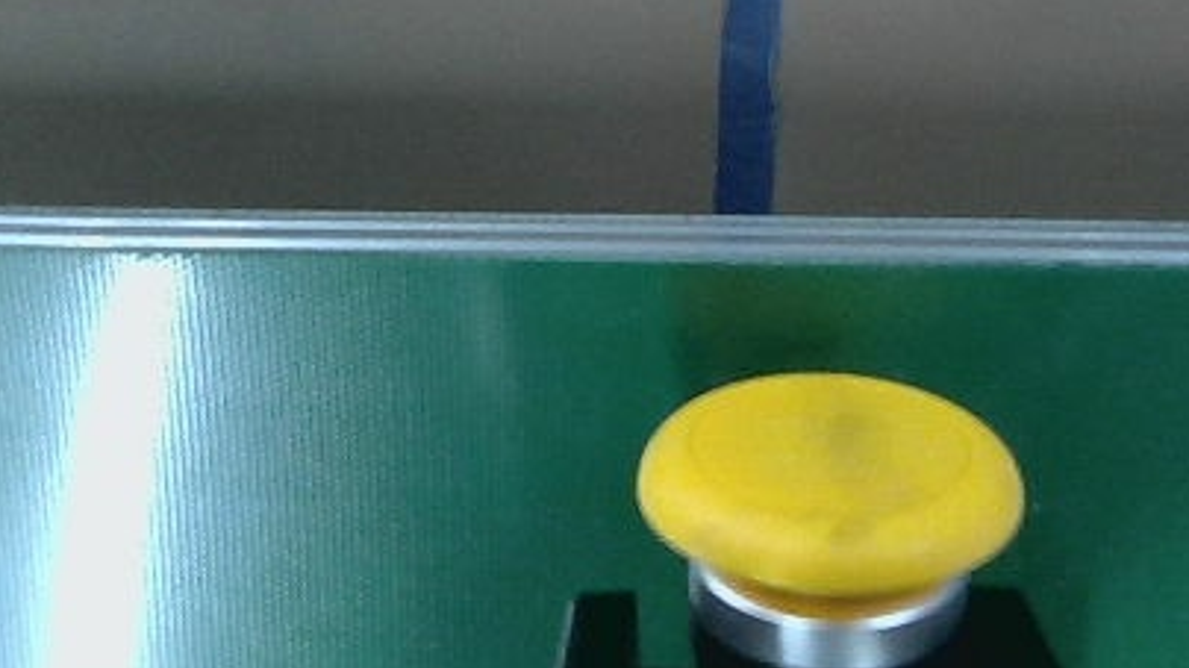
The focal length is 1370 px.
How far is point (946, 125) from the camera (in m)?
0.23
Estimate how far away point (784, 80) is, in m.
0.23
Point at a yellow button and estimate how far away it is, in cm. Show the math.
Location: (801, 484)
Endpoints: (640, 487), (1022, 487)
Span in pixels = 1022 - 640 = 382 px
True span ~ 4.1 cm
Depth = focal length * true span / span in pixels = 1370 * 4.1 / 382 = 14.7 cm
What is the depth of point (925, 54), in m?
0.23
